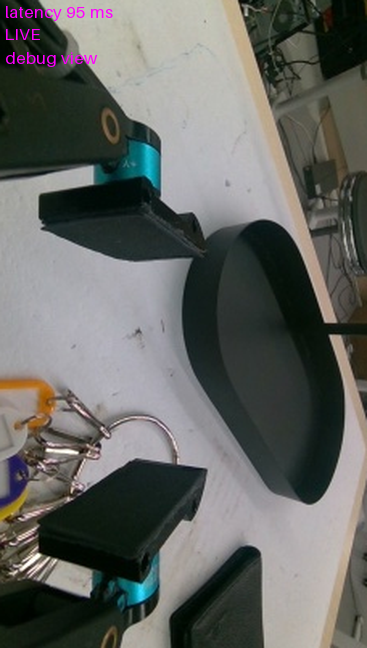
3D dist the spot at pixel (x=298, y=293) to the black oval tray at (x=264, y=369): 85 millimetres
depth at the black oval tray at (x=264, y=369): 328 millimetres
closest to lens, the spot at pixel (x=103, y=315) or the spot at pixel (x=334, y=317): The spot at pixel (x=103, y=315)
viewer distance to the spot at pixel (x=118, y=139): 72 millimetres
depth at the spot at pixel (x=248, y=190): 313 millimetres
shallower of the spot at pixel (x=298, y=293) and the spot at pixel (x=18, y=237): The spot at pixel (x=18, y=237)
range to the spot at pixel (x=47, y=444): 162 millimetres
